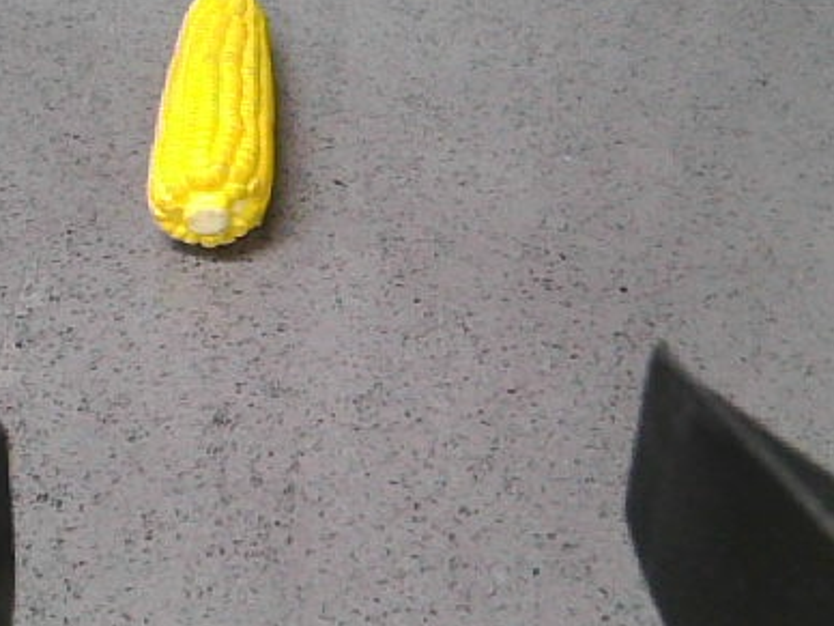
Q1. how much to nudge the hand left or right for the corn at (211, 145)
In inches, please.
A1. Left by 1.5 inches.

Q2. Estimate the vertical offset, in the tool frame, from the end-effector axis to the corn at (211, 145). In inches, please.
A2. Down by 2.5 inches.

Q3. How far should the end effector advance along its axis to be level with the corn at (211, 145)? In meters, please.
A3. 0.293 meters.

